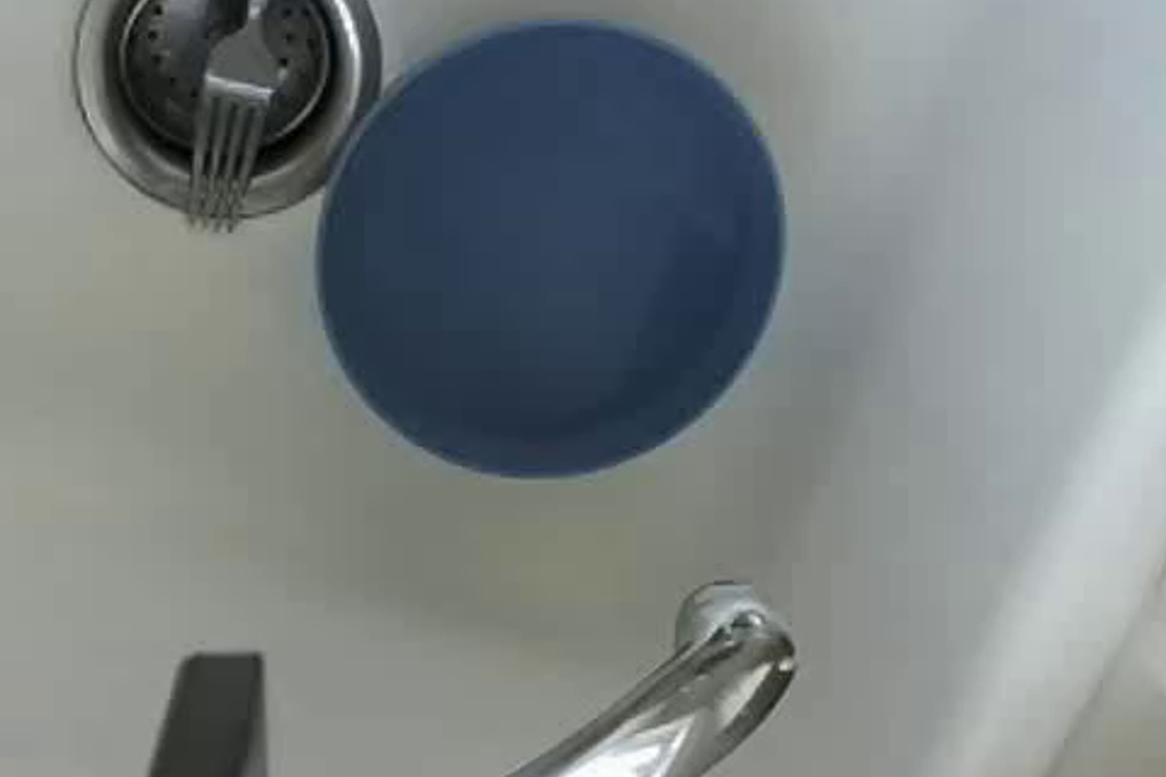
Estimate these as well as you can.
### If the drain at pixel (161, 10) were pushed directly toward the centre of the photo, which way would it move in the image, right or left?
Right.

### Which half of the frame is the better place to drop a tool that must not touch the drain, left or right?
Right.

